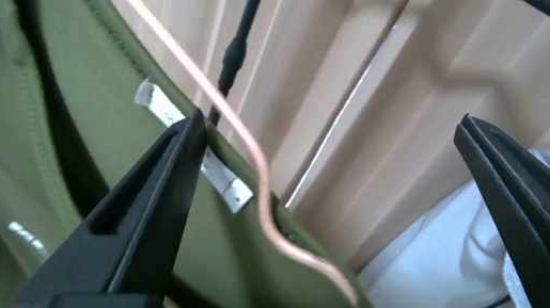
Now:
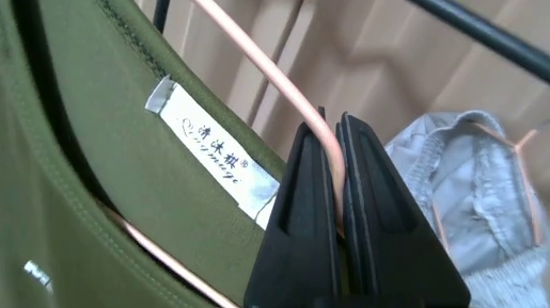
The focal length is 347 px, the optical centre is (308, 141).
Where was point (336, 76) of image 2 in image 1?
[426, 94]
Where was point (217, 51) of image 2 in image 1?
[297, 55]
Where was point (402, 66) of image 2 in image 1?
[510, 92]
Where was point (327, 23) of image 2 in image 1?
[425, 37]
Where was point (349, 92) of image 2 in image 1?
[440, 113]
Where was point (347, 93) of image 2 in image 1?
[436, 114]
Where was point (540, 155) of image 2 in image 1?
out of view
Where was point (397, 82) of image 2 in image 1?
[501, 109]
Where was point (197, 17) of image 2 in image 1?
[280, 18]
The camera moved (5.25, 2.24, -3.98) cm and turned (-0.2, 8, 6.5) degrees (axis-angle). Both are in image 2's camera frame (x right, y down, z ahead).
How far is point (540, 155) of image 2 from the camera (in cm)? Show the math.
Same point in image 1: out of view, so can't triangulate
Estimated depth ≈ 49.9 cm
